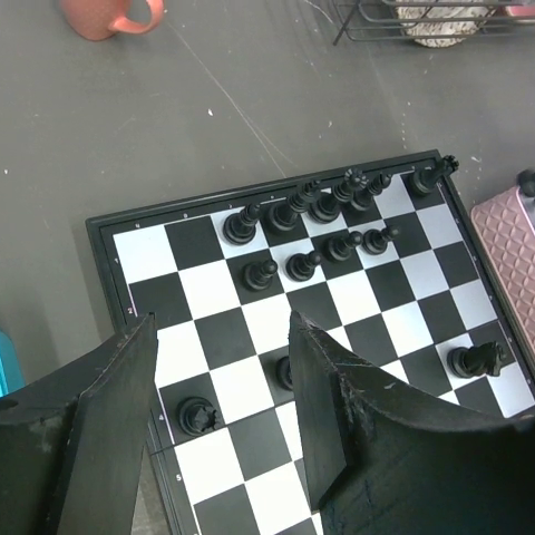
Which image direction, left or right, takes a centred tool toward the pink tray @ [521, 244]?
=> right
Should a centred tool travel towards or away from the right side of the frame to grab the board @ [405, 305]?
=> towards
